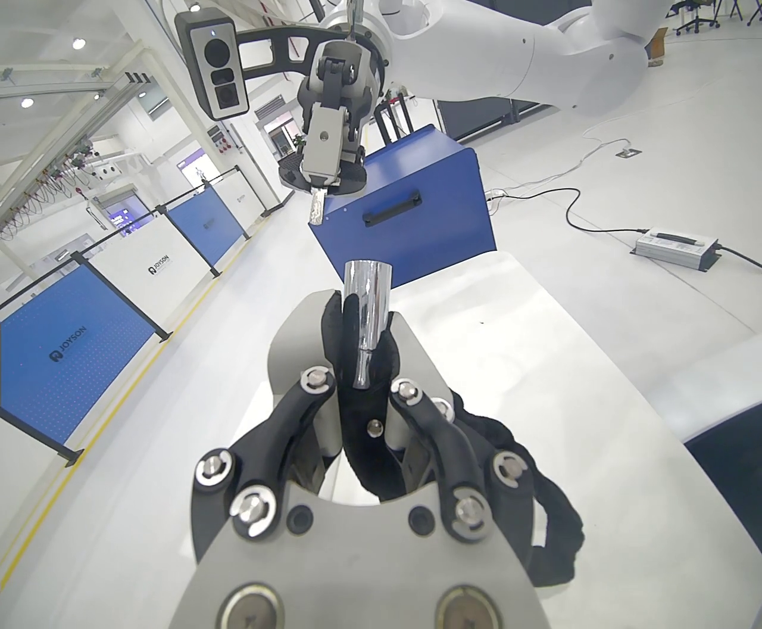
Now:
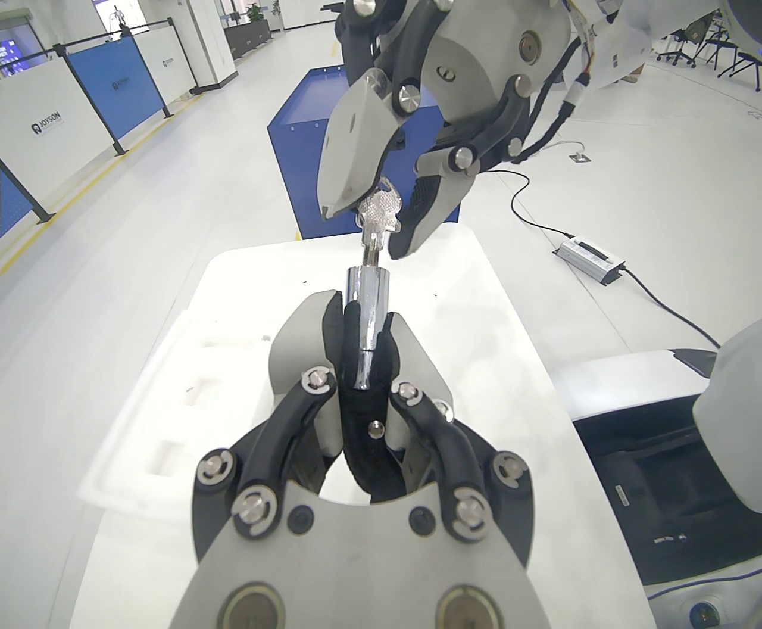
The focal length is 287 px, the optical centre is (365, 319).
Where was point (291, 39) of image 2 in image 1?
hidden
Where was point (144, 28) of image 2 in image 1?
[219, 178]
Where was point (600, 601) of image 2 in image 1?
[732, 627]
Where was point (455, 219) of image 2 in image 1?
[493, 247]
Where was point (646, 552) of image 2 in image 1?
out of view
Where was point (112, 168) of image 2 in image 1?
[212, 288]
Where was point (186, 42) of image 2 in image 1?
[251, 180]
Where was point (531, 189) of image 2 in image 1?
[585, 198]
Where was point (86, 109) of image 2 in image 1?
[187, 248]
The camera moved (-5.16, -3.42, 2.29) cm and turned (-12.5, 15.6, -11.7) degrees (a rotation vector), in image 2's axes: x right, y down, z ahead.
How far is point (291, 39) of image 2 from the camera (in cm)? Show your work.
Match in image 1: hidden, so can't triangulate
Estimated depth: about 581.4 cm
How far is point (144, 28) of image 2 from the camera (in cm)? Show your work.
Match in image 1: (219, 178)
Lens distortion: too large to triangulate
Estimated depth: about 372.2 cm
